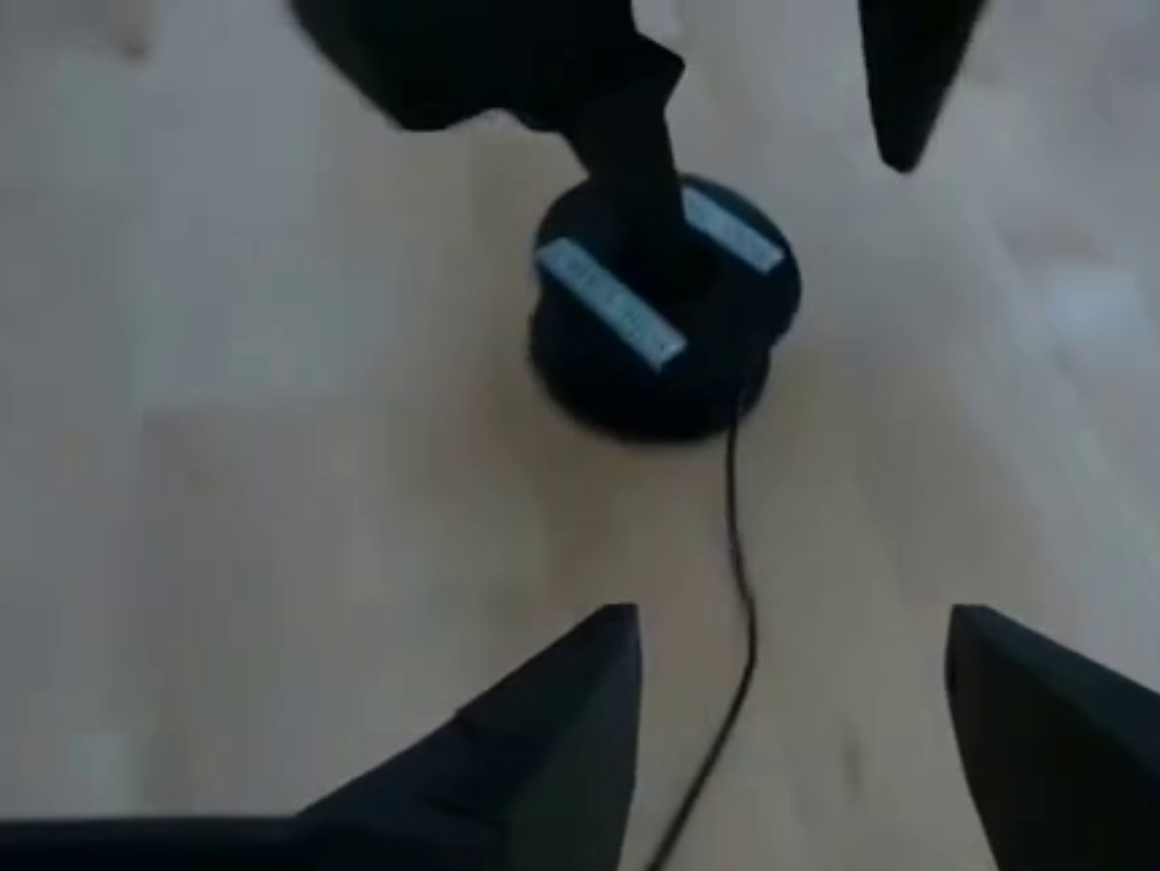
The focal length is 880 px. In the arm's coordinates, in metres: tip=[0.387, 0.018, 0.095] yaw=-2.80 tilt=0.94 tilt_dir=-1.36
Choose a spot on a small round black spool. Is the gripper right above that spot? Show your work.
Small round black spool: pixel (678, 403)
Where the gripper would land: (683, 810)
Gap right in the picture ~ -0.006 m
Gap up in the picture ~ 0.093 m
Picture right, in the arm's axes = (cos(yaw), sin(yaw)) = (cos(-2.80), sin(-2.80)) = (-0.942, -0.335)
Picture up, in the arm's axes = (-sin(yaw), cos(yaw)) = (0.335, -0.942)
Move = gap right * picture right + gap up * picture up = -0.006 * (-0.942, -0.335) + 0.093 * (0.335, -0.942) = (0.037, -0.086) m
New position = tip + move = (0.387, 0.018) + (0.037, -0.086) = (0.424, -0.068) m
Length of the move = sqrt(0.037**2 + (-0.086)**2) = 0.094 m
Lined up (within 0.02 m)? 0.094 >= 0.02, so no
